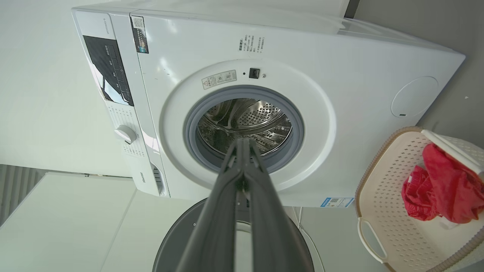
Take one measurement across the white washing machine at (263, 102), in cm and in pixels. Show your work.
True size ~ 79.9 cm
Opposite edges: (100, 93), (424, 111)
Apparent size = sqrt((424 - 100)**2 + (111 - 93)**2) = 324 px
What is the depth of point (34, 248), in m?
1.054
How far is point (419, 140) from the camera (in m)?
0.417
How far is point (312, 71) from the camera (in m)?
0.394
